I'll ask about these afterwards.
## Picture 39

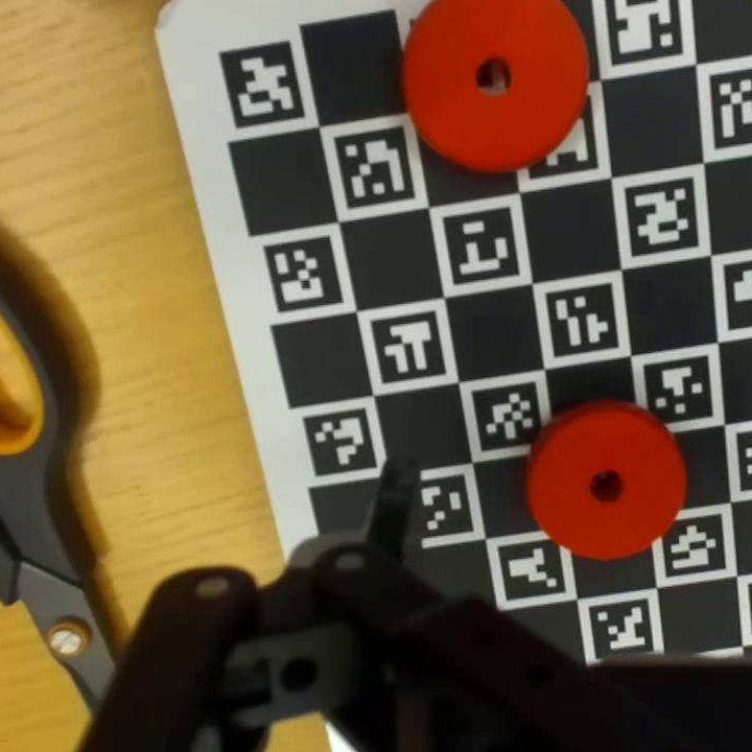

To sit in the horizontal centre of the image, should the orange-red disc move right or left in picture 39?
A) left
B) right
A)
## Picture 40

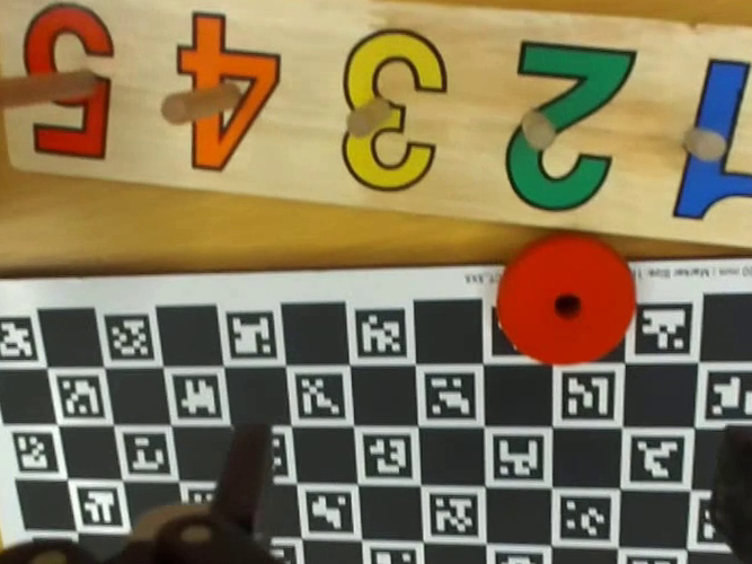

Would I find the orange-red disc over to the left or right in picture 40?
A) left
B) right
B)
